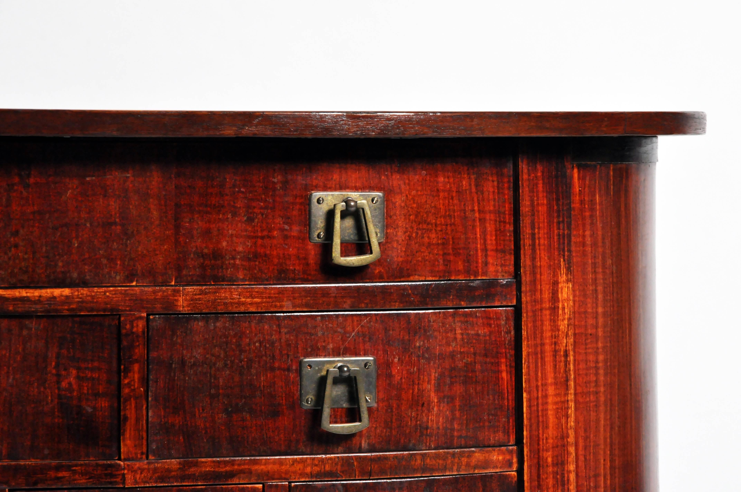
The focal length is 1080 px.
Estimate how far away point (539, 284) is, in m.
0.76
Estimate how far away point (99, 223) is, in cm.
73.9
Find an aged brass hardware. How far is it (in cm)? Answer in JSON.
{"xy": [338, 388], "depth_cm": 75.4}
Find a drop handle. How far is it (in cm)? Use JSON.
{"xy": [359, 396], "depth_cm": 74.5}
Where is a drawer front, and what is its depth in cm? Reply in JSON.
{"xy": [264, 400], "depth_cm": 75.1}
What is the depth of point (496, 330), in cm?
76.1
